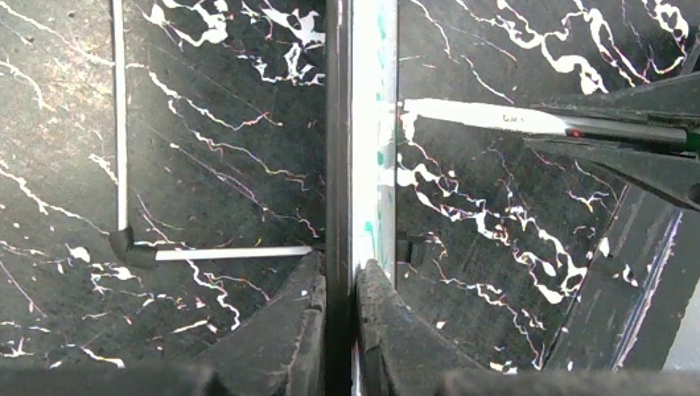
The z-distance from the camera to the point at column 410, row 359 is 8.0 centimetres.
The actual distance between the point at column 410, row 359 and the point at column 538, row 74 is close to 36.2 centimetres.
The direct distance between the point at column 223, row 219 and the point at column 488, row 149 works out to 18.3 centimetres.
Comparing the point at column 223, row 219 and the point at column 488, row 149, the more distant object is the point at column 488, row 149.
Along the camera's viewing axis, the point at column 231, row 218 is 30.7 centimetres out.
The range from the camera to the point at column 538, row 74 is 40.2 centimetres.
